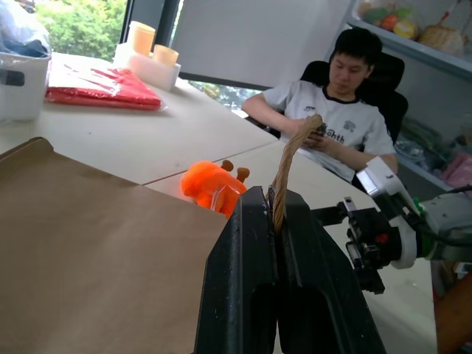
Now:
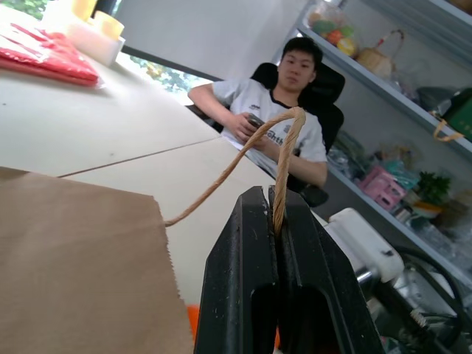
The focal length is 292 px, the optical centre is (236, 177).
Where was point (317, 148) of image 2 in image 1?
[382, 140]
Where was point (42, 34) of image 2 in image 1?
[114, 73]
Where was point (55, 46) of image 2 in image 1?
[125, 81]
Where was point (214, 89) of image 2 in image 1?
[267, 97]
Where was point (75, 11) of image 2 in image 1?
[137, 49]
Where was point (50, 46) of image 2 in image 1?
[121, 81]
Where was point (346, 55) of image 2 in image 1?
[406, 38]
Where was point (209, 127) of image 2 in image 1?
[266, 133]
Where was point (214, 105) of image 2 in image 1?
[269, 113]
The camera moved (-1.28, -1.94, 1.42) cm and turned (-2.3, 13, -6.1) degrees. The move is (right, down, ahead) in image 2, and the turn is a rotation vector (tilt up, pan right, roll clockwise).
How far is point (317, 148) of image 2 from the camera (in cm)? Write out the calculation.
Same point in image 1: (382, 140)
Lens distortion: small
Without the rotation = (382, 140) rotated by (2.3, -13, 6.1) degrees = (310, 143)
Parallax in x = 310 - 317 = -7 px, too small to triangulate
Depth ≈ 115.1 cm
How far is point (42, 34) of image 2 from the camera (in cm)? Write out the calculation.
Same point in image 1: (114, 73)
Lens distortion: small
Without the rotation = (114, 73) rotated by (2.3, -13, 6.1) degrees = (38, 27)
Parallax in y = 27 - 34 = -7 px, too small to triangulate
Depth ≈ 50.2 cm
